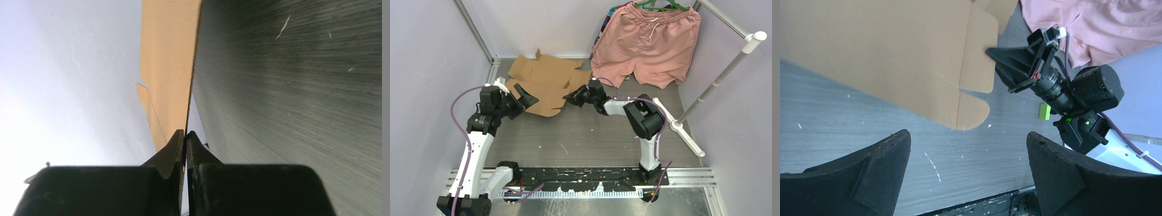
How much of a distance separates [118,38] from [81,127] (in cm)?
30.8

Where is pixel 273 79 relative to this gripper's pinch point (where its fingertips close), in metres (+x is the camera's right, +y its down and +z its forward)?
(0.086, -0.049, 0.041)

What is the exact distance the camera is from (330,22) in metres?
0.117

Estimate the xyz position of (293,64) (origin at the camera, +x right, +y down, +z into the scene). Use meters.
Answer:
(0.086, -0.037, 0.158)

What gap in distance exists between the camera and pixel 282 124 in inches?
8.08

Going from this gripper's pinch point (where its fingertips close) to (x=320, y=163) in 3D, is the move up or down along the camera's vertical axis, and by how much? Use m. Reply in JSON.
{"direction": "down", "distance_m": 0.029}

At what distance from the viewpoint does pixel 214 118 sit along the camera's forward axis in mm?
464

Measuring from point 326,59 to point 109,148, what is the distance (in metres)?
0.676

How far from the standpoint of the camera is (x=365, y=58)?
0.106 m

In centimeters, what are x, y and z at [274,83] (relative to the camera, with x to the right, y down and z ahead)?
(8.5, -2.6, 19.1)

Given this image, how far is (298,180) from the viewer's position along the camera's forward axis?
32mm

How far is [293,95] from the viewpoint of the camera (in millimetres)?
172

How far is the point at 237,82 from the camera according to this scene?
0.887ft

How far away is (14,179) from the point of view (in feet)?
2.013

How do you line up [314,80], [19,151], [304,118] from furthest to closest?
1. [19,151]
2. [304,118]
3. [314,80]

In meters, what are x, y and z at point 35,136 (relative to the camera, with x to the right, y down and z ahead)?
(-0.476, 0.081, 0.598)

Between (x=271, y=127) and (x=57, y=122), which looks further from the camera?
(x=57, y=122)

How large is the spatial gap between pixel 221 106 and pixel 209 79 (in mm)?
58

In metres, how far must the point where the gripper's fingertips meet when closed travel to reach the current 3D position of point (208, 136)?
0.476

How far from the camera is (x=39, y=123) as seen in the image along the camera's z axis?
23.28 inches

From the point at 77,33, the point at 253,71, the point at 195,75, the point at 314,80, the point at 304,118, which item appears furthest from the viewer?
the point at 77,33

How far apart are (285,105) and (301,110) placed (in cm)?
2.0

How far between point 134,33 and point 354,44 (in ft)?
1.922

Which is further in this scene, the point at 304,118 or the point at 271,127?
the point at 271,127

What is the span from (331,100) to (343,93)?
11 millimetres

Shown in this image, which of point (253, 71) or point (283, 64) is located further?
point (253, 71)

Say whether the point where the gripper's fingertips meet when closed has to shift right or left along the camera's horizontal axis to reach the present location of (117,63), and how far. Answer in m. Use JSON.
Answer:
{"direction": "left", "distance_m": 0.219}
